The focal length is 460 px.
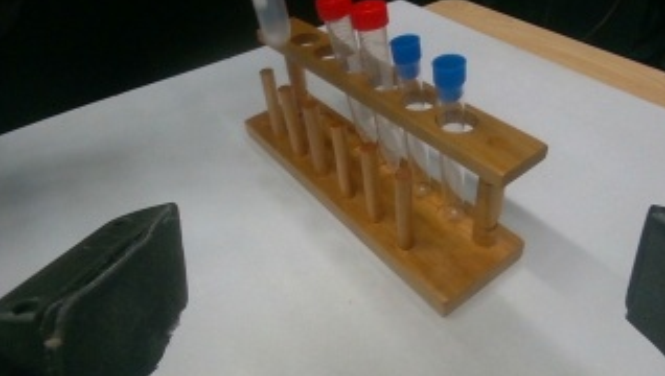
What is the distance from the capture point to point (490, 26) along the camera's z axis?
0.566 meters

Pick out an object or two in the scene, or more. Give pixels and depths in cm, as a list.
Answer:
- light wooden rack [440,249]: 26.6 cm

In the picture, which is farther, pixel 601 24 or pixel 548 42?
pixel 601 24

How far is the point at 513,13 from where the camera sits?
4.901 feet

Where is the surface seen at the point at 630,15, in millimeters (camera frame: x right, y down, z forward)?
(922, -534, 1352)

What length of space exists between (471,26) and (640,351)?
1.499 ft

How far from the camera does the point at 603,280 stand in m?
0.253

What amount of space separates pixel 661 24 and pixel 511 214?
1.545 metres

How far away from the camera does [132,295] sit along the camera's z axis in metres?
0.073

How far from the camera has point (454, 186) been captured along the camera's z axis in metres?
0.267

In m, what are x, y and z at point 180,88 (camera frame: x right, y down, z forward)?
(-0.158, -0.104, 0.487)

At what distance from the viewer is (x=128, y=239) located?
2.95 inches

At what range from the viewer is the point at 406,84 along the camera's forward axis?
0.825ft

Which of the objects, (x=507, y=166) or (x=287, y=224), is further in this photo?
(x=287, y=224)

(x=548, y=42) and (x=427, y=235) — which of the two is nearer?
(x=427, y=235)

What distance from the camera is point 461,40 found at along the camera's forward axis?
502 millimetres

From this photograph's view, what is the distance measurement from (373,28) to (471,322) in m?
0.171

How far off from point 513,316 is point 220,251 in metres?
0.187
